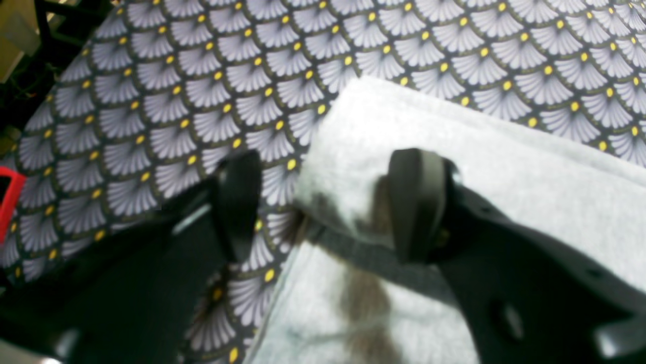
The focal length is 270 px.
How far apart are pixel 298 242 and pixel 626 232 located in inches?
6.70

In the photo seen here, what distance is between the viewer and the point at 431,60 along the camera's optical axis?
7.04 inches

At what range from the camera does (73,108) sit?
18.4cm

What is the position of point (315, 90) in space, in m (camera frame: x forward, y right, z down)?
(0.177, -0.008, -0.061)

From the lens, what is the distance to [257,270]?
0.472ft

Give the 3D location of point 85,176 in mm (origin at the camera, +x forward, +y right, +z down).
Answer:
(167, -150, -5)

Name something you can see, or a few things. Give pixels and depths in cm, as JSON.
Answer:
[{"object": "T-shirt", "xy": [454, 146], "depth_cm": 15.7}]

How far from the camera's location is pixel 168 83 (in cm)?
18.6

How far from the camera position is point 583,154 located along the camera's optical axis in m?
0.152

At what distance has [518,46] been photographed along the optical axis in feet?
0.581

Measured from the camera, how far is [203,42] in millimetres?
196

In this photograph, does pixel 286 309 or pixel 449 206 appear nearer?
pixel 449 206

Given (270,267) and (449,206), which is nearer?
(449,206)

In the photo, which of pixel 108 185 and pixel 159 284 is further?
pixel 108 185

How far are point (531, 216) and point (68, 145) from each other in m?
0.281

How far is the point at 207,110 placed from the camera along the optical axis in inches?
6.98

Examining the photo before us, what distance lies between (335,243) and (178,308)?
0.287 feet

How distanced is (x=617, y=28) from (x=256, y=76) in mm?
242
